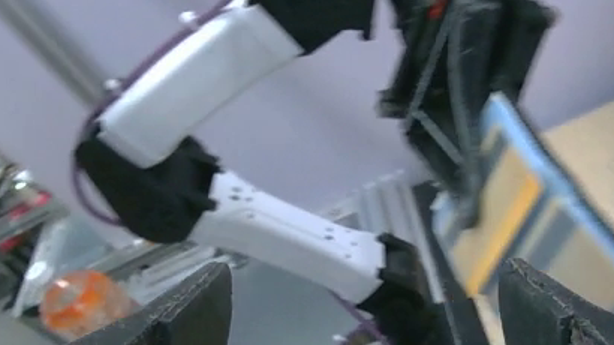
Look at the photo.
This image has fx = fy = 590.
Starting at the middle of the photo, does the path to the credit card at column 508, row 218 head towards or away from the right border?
towards

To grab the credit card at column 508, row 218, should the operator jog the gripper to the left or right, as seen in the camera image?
right

